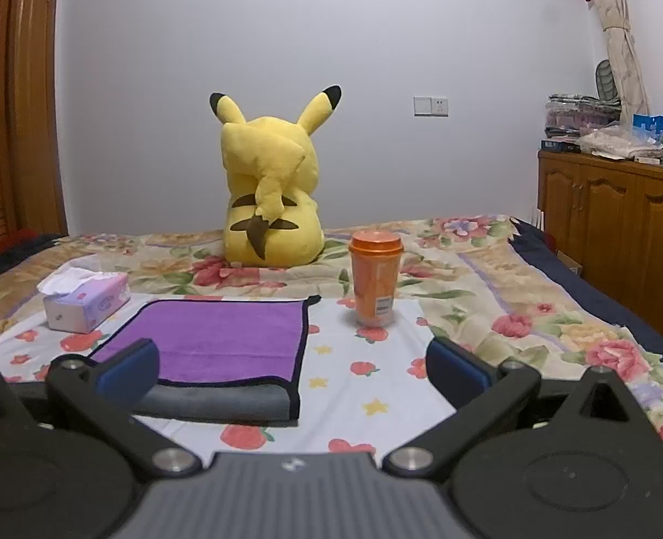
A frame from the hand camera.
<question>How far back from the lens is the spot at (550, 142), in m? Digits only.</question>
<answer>1.742</answer>
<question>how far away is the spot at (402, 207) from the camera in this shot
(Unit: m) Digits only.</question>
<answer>1.985</answer>
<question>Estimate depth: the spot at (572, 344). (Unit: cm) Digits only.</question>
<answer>56.0</answer>
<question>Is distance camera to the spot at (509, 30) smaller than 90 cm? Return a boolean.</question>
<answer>false</answer>
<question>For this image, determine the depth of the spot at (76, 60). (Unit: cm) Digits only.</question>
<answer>168.8</answer>
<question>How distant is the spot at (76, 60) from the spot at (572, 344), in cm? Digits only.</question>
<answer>246.6</answer>
